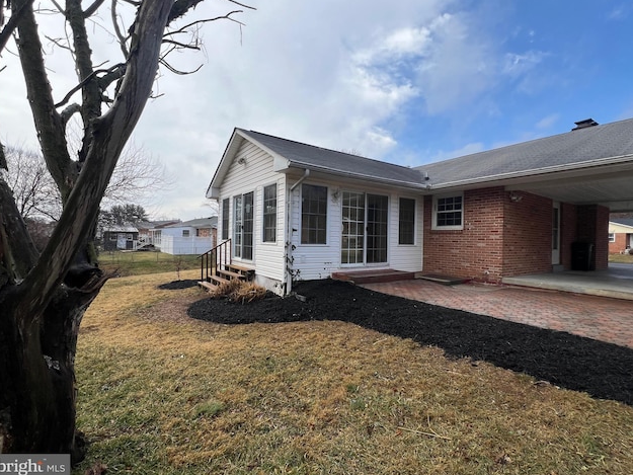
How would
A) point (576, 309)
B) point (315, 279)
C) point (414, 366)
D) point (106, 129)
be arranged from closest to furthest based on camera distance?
point (106, 129) < point (414, 366) < point (576, 309) < point (315, 279)

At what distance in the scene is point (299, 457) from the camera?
213cm

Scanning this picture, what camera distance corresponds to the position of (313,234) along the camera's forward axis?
303 inches

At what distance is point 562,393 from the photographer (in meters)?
2.97

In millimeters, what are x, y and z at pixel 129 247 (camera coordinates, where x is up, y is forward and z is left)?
(-1269, 37200, 23100)

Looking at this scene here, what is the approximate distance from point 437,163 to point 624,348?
10548mm

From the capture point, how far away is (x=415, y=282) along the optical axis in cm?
879

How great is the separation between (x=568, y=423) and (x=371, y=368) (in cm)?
180

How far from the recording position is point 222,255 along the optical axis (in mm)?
11023

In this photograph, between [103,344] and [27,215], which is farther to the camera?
[27,215]

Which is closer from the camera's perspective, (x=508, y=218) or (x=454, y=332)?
(x=454, y=332)

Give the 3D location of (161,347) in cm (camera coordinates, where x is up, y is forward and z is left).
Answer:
(-163, 445, 228)

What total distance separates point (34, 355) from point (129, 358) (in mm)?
2840

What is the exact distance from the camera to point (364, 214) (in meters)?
8.56

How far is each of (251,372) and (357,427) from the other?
1.52 metres

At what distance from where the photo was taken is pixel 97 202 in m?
1.55

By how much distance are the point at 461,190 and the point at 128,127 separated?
9.11 m

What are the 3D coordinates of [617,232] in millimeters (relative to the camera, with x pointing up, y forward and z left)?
(504, 31294, -30957)

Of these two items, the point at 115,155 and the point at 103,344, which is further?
the point at 103,344

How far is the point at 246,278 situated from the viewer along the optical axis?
330 inches

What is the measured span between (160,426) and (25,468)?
0.96 meters

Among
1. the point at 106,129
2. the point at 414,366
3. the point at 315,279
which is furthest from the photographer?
the point at 315,279

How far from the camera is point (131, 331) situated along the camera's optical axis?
5392mm
